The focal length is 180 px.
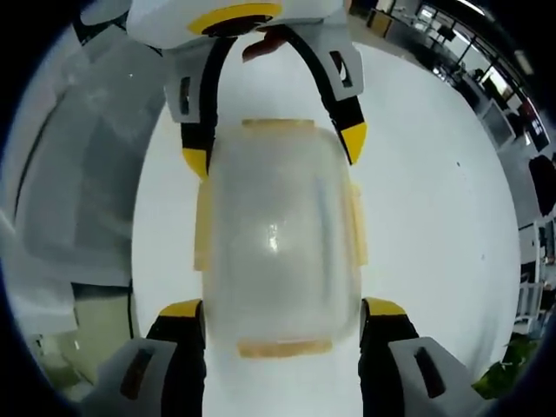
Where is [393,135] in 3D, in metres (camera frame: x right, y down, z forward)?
(0.190, -0.131, 0.246)

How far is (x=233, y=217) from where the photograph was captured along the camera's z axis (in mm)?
151

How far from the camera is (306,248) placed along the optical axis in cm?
14.9

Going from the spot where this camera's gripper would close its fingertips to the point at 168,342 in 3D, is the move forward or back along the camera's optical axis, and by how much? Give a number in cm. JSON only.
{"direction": "back", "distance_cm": 7.6}

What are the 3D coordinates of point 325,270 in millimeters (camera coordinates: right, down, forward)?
(37, 47, 144)

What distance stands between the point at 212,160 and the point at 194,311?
12.7cm

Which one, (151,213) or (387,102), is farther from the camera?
(387,102)

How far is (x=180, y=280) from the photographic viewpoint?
6.78 inches

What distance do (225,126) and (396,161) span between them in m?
0.256

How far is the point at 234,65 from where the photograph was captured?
0.280 metres

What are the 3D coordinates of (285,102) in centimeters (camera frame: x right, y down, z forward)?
(0.8, -17.3, 24.7)

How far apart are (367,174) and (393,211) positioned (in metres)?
0.060

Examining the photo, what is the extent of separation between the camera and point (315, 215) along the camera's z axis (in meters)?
0.156

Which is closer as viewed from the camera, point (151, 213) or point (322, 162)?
point (322, 162)

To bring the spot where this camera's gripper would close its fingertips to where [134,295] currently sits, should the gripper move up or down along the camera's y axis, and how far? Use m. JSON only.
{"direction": "down", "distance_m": 0.047}

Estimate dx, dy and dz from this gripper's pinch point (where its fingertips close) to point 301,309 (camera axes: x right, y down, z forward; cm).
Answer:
(0.6, 2.1, 0.5)

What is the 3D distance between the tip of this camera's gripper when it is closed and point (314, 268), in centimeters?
2.6

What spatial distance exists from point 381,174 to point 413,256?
120 mm

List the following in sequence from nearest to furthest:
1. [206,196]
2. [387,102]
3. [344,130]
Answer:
[344,130] < [206,196] < [387,102]

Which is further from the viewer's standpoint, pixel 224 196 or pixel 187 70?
pixel 224 196

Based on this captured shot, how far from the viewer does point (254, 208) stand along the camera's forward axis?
0.509 ft

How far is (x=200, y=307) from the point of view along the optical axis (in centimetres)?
8.8

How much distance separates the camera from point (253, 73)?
0.888 ft

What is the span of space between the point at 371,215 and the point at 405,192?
0.246 ft

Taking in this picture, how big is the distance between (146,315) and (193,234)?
126mm

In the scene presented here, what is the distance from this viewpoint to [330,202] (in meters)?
0.160

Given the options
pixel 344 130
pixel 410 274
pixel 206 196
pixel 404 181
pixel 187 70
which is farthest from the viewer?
pixel 404 181
